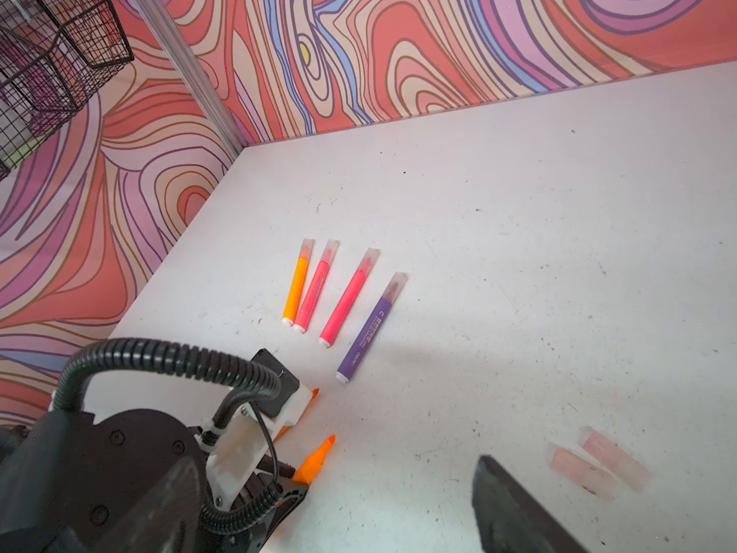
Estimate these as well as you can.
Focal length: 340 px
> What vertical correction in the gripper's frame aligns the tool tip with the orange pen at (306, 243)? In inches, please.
The gripper should go 3.8 in down.
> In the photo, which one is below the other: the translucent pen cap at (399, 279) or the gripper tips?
In the photo, the gripper tips are below the translucent pen cap at (399, 279).
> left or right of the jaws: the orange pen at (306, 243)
Going by the photo, left.
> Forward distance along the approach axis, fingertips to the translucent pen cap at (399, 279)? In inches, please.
About 12.2 in along the axis.
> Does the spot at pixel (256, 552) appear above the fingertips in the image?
No.
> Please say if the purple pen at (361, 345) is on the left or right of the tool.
The answer is right.
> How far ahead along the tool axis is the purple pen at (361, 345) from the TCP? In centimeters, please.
Roughly 24.6 cm ahead of the tips.
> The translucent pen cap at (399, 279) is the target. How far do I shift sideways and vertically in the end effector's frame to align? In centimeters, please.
It's 7.6 cm right and 9.6 cm down.
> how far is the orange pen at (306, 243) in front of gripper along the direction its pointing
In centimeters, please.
42.3 cm or so.
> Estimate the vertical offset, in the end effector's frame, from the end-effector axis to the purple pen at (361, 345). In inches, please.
Move 5.5 in down.
